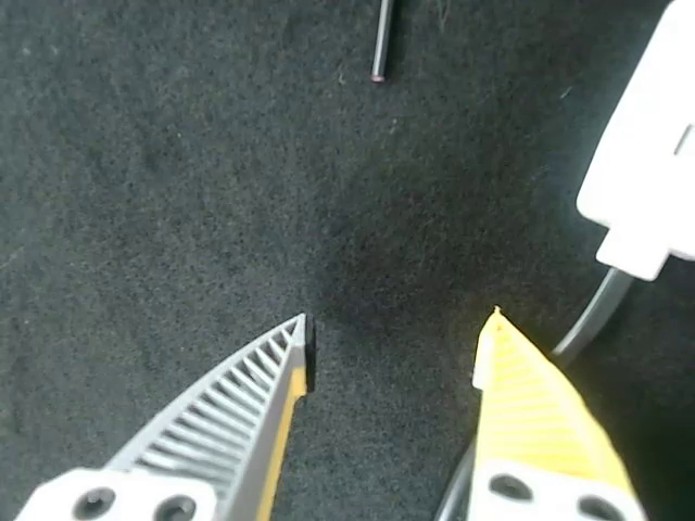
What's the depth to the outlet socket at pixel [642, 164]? 3.8 inches.
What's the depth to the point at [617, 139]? 3.9 inches.
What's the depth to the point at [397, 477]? 5.3 inches.
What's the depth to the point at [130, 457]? 3.1 inches.
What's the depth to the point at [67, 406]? 6.1 inches.
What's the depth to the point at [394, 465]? 5.3 inches.
